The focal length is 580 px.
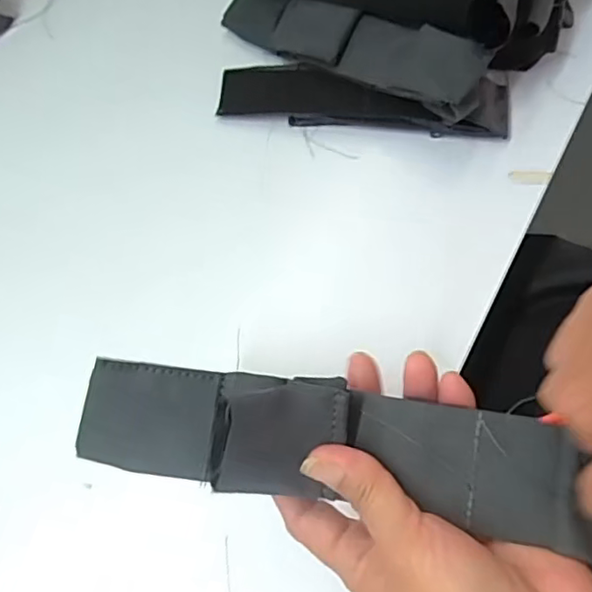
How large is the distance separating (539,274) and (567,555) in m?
0.270

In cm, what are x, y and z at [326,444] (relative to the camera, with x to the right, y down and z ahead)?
(1.2, 5.8, 22.9)

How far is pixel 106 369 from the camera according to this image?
0.817ft

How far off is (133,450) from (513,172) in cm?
29.1

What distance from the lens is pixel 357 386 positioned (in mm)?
249

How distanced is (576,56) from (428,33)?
5.17 inches

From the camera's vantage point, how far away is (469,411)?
226 millimetres

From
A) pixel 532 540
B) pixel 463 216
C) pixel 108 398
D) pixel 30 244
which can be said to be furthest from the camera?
pixel 30 244

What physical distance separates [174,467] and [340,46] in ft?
0.961

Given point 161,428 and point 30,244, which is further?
point 30,244

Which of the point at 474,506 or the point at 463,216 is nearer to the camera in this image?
the point at 474,506

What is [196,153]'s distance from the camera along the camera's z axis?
48.6 cm

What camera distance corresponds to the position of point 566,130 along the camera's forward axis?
393 mm

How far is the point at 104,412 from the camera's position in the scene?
0.804 feet

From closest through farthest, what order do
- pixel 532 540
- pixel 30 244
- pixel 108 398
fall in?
pixel 532 540, pixel 108 398, pixel 30 244

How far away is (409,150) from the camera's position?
0.396 m

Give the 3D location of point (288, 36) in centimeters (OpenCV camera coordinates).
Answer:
(-0.5, -18.2, 40.7)

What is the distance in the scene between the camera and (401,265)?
1.328ft

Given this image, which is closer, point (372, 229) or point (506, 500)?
point (506, 500)

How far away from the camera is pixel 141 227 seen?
0.509 meters

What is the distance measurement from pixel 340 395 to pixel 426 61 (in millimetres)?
238

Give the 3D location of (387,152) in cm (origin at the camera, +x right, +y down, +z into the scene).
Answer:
(6.2, -9.8, 39.6)

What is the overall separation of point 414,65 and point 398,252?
122 mm
